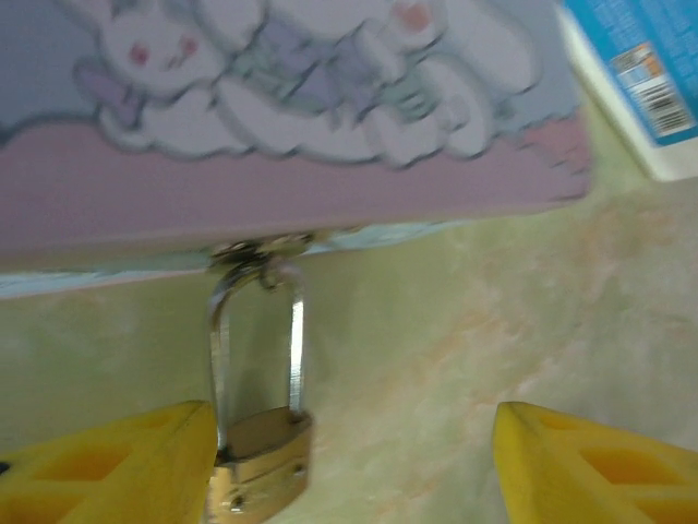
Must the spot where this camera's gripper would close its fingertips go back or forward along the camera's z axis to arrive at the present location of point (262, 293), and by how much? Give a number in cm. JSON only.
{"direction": "forward", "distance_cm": 3.9}

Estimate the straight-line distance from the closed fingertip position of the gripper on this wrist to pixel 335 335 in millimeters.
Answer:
53

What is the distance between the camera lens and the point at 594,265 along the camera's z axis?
0.866 feet

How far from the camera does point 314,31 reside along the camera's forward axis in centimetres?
6.7

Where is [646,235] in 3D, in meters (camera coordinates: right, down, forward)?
(0.223, -0.020, 0.319)

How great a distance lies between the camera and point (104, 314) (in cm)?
10.9

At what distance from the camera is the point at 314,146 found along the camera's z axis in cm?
6.4

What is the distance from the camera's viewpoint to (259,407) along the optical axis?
12.9 centimetres

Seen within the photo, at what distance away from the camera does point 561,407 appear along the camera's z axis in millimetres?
220

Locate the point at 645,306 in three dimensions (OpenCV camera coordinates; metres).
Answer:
(0.208, 0.031, 0.298)

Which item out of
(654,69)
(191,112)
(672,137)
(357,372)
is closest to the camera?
(191,112)

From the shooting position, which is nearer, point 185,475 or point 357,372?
point 185,475

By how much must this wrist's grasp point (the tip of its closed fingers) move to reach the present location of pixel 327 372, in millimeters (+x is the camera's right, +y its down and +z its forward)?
(-8, 8, 49)

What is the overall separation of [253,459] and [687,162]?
35.9 centimetres

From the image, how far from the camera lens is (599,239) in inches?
10.76

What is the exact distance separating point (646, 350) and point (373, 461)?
238mm

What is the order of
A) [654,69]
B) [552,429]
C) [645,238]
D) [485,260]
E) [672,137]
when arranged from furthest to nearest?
[645,238] → [672,137] → [654,69] → [485,260] → [552,429]

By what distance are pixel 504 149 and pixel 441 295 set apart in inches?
3.81

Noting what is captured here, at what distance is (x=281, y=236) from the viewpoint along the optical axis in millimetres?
67

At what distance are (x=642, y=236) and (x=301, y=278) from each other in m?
0.291

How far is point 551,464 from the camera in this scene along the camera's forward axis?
6.8 centimetres

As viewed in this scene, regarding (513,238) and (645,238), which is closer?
(513,238)

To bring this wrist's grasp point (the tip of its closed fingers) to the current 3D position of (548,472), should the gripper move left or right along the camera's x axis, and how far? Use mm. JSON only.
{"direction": "right", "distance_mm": 31}

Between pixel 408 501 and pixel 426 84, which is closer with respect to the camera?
pixel 426 84

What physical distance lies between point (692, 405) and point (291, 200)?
0.389m

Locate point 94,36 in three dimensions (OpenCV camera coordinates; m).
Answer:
(-0.029, -0.026, 0.048)
